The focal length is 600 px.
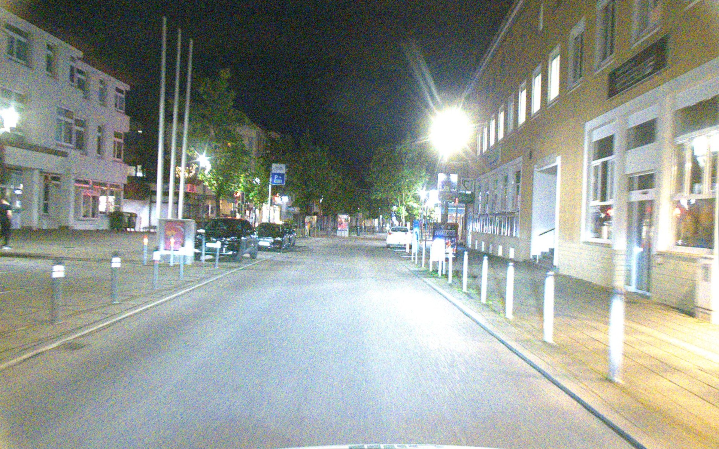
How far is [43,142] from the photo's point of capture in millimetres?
35094

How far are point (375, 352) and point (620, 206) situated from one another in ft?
33.8

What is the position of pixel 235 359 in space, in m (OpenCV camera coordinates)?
(-1.44, 1.47, 6.72)

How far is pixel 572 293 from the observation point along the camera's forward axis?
14.2m

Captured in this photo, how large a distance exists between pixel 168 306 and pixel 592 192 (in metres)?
12.6

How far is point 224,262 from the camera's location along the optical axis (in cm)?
2161

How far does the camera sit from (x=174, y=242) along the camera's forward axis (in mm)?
18384

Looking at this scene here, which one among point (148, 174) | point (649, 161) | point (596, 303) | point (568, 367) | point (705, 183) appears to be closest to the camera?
point (568, 367)

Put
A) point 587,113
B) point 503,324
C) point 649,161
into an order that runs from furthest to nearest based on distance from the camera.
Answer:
point 587,113 → point 649,161 → point 503,324

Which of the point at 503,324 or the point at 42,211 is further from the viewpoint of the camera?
the point at 42,211

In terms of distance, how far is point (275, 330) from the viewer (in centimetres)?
857

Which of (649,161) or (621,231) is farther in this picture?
(621,231)

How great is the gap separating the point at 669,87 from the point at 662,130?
841 mm

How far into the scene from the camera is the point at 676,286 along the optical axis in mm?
12061

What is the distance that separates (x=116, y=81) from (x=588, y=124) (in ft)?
130

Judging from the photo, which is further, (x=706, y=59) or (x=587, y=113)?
(x=587, y=113)

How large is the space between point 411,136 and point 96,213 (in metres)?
28.8

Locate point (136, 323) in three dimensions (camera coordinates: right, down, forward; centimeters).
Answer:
(-327, 140, 865)

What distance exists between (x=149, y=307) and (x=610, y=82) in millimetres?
12693

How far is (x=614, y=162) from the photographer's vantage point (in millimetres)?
15908

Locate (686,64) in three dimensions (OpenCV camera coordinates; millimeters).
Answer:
(6331, -2941, 11900)

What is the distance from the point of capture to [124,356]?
6.78 meters

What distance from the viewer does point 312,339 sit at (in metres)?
7.92
